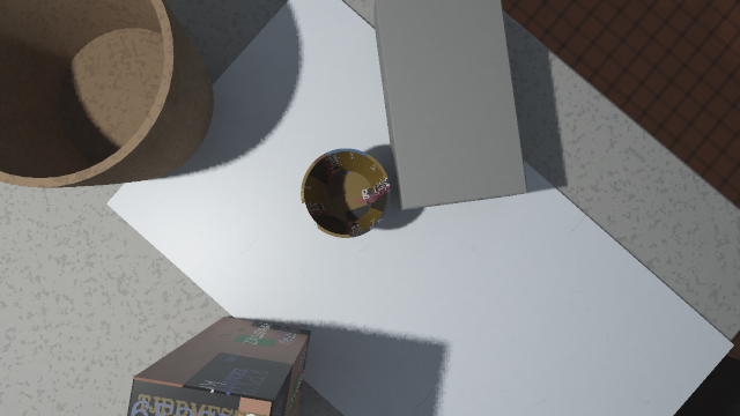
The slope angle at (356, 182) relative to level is 1°.
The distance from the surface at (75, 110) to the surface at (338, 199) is 18 cm.
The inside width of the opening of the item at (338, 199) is 5 cm.
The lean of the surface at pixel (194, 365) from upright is 0°.
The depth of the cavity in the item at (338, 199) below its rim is 4 cm.
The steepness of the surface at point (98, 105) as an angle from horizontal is 0°.
